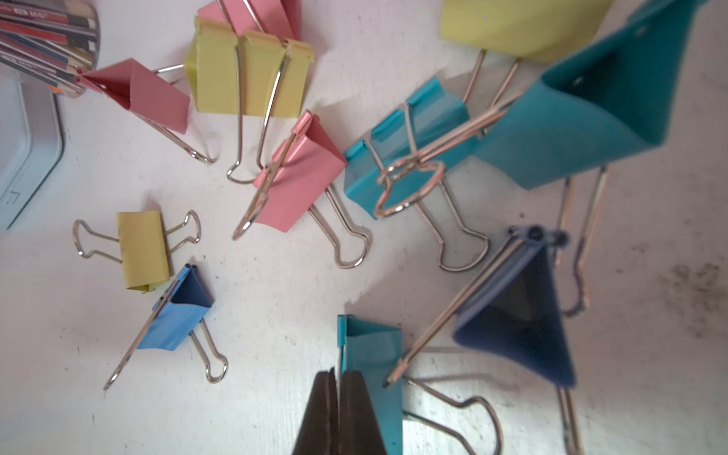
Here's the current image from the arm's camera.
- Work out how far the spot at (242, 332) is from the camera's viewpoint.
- ~0.158 m
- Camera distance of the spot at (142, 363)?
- ~0.195 m
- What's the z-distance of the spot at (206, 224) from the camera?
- ~0.170 m
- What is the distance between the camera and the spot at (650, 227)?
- ~0.094 m
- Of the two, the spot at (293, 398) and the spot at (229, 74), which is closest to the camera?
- The spot at (229, 74)
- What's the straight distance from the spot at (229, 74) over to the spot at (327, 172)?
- ~0.056 m
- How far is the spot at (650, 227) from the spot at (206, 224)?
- ~0.209 m
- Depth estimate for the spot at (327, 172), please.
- ~0.124 m
